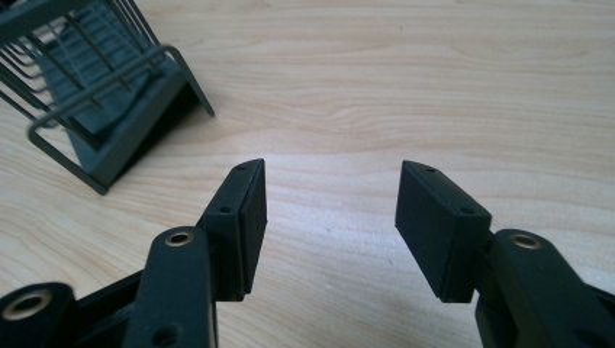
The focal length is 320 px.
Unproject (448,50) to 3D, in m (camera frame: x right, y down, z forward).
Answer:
(0.099, -0.086, 0.219)

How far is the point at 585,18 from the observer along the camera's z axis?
0.210 metres

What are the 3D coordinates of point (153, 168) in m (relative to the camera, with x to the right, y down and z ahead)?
(-0.104, -0.003, 0.212)

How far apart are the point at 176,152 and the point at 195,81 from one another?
5.0 centimetres

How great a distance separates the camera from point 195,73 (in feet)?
0.893

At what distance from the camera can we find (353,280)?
0.470 ft

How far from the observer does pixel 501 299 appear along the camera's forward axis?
6.6 cm

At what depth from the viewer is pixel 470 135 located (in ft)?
0.576

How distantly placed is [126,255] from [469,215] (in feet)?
0.580

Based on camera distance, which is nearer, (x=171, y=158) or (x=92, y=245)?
(x=92, y=245)

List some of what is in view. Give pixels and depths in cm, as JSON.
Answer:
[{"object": "basket", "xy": [93, 87], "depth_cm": 18.5}]

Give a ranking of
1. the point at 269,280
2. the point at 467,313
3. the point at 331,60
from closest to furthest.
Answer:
1. the point at 467,313
2. the point at 269,280
3. the point at 331,60

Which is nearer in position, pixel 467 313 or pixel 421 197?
pixel 421 197

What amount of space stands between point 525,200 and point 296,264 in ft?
0.372

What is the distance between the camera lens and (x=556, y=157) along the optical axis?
0.158 metres

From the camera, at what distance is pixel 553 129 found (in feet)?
0.548

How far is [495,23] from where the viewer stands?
0.737 ft

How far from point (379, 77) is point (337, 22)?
0.282 ft
